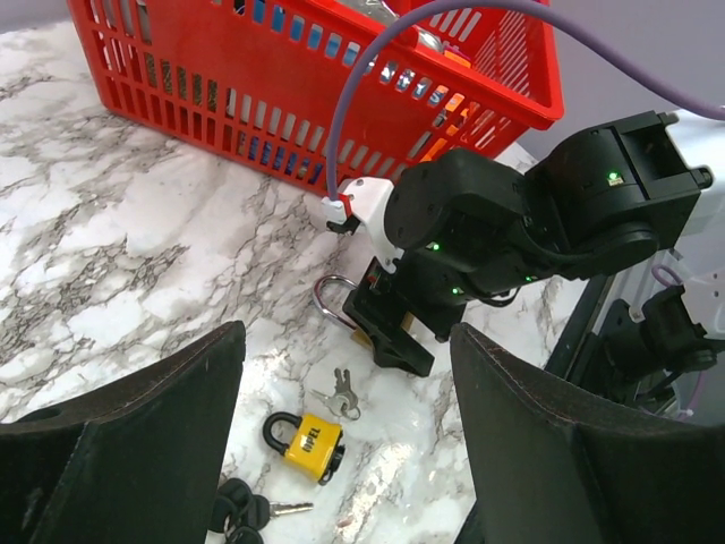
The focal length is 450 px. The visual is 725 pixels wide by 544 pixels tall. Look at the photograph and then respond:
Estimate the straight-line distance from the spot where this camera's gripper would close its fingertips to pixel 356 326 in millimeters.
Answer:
319

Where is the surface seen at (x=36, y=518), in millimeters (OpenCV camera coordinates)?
(-45, 33, 60)

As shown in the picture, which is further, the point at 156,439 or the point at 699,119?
the point at 699,119

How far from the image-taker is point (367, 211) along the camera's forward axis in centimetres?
34.6

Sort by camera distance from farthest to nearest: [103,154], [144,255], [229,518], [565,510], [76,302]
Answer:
1. [103,154]
2. [144,255]
3. [76,302]
4. [229,518]
5. [565,510]

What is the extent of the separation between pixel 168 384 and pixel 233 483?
0.987 feet

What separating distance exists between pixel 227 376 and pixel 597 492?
0.102m

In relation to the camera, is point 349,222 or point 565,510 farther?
point 349,222

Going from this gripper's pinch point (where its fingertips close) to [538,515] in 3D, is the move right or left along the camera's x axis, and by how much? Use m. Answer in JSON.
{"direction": "right", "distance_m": 0.036}

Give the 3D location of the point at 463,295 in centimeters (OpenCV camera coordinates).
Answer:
(7.5, 1.4, 34.1)

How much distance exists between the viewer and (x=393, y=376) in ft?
1.502

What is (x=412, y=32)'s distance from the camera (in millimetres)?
318

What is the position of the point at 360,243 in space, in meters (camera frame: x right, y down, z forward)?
(-0.006, -0.041, 0.527)

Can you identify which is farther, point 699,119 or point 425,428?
point 425,428

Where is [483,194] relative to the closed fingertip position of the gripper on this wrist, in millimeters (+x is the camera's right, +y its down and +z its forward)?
(72, -65, 100)

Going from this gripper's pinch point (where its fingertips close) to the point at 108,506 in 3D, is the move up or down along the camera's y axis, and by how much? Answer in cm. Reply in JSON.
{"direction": "down", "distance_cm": 1.9}

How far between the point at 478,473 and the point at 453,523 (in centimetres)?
34.7

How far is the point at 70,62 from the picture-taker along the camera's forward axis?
19.63 inches

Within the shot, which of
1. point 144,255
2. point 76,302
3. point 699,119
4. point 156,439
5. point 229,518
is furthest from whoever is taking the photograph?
point 144,255

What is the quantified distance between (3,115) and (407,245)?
1.460 ft

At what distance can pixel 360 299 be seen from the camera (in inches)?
14.03

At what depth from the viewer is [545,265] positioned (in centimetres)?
28.1

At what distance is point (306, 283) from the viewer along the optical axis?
0.474 meters

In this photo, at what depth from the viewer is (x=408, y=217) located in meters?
0.278

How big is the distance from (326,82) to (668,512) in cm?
39.7

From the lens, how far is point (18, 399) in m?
0.333

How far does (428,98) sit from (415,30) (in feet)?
0.225
